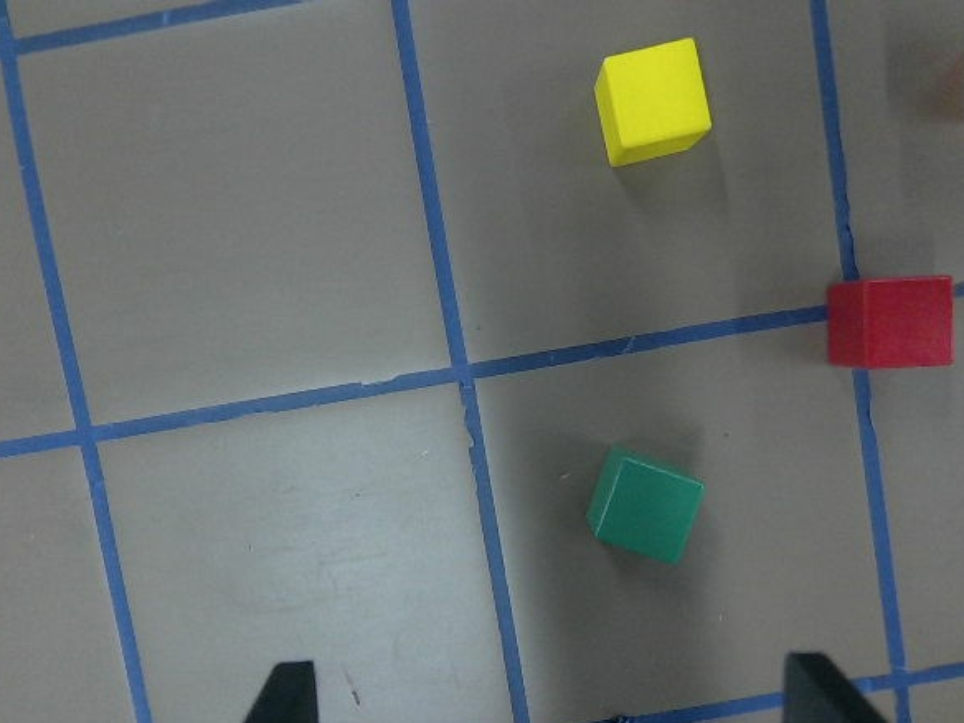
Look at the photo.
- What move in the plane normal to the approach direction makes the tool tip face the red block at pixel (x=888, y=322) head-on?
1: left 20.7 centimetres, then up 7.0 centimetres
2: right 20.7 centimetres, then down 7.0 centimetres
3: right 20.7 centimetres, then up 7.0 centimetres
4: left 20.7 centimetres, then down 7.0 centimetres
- 3: right 20.7 centimetres, then up 7.0 centimetres
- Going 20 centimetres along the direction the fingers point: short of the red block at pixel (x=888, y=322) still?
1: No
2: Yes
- 2: Yes
